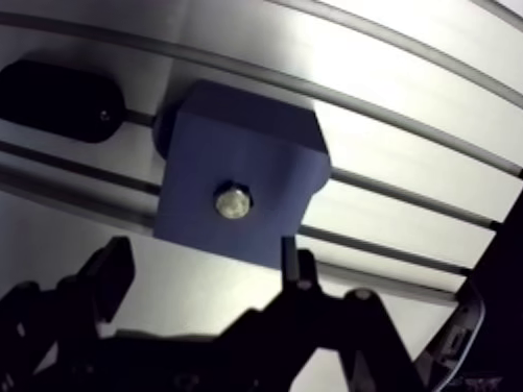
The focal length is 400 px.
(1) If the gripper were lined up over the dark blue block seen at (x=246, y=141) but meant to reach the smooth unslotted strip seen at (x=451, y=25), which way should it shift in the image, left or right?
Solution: right
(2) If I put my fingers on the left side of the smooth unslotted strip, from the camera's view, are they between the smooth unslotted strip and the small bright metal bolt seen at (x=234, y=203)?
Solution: yes
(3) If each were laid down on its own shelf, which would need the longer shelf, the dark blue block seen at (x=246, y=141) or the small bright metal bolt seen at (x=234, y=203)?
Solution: the dark blue block
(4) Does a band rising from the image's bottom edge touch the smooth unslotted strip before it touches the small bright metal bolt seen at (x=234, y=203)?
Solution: no
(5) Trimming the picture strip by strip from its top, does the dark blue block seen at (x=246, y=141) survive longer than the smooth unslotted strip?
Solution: yes
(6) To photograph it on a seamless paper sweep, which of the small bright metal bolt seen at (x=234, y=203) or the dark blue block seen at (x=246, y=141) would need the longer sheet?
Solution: the dark blue block
